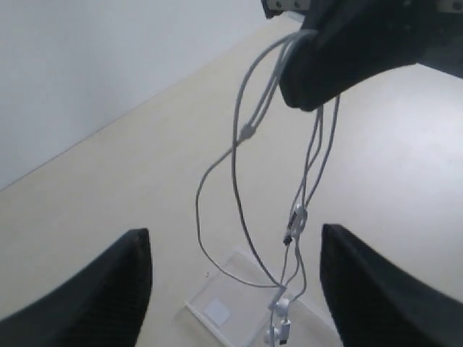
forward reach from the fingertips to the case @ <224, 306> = 280 millimeters
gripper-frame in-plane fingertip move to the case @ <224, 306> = 9 millimeters to the left, then 285 millimeters down
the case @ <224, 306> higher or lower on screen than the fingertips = lower
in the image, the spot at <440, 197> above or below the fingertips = above
